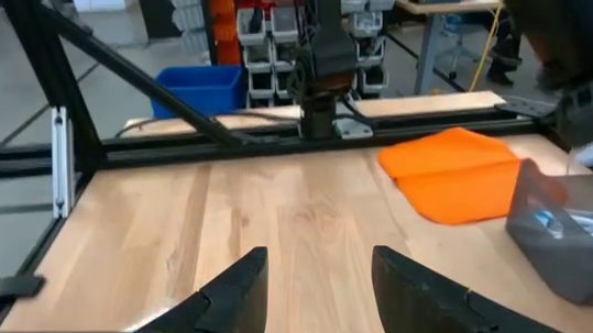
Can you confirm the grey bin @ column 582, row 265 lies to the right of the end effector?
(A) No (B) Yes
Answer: (B)
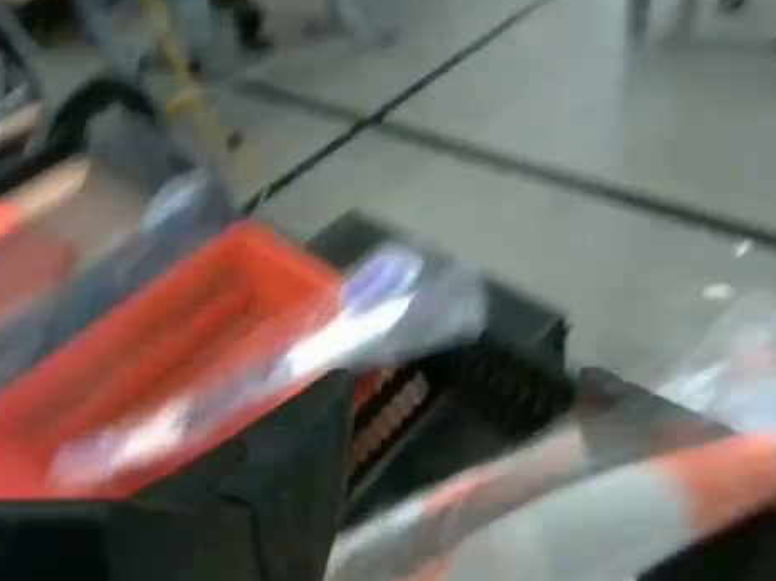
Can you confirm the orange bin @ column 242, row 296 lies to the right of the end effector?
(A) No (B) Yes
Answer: (A)
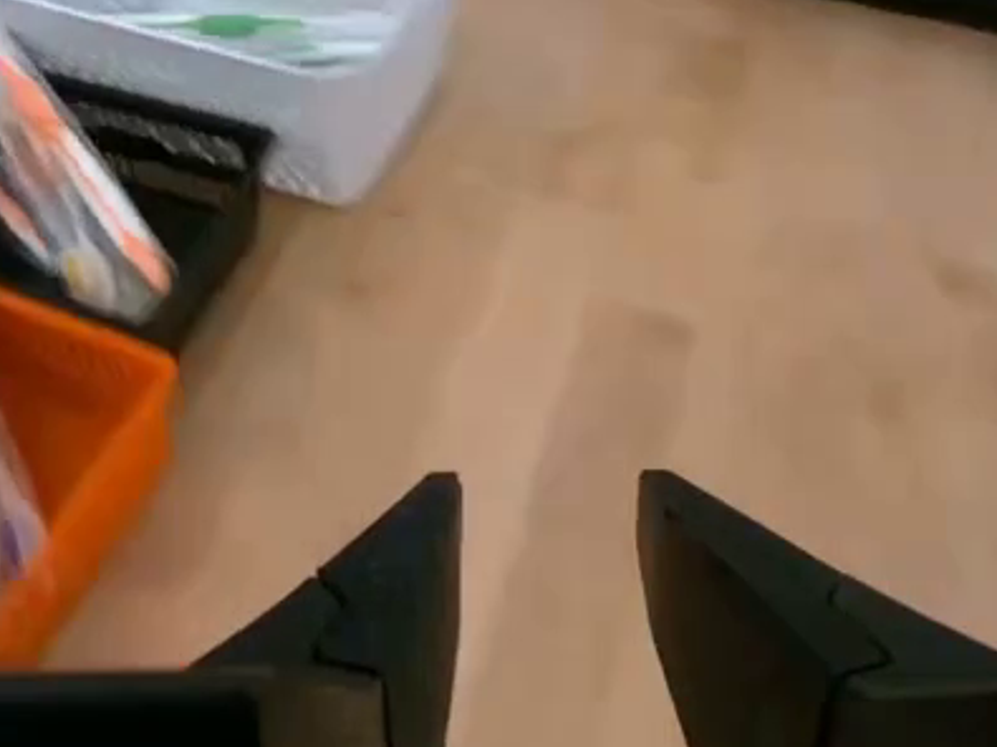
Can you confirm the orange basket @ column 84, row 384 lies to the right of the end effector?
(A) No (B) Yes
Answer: (A)
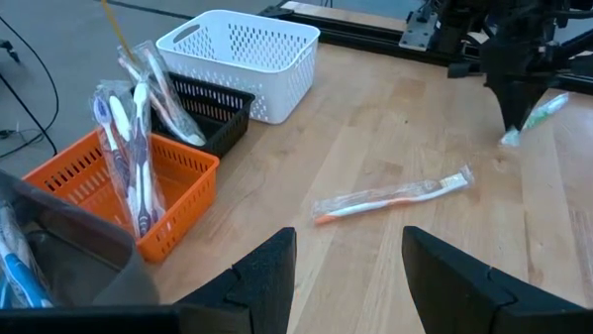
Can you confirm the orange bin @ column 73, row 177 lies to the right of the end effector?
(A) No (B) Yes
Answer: (A)
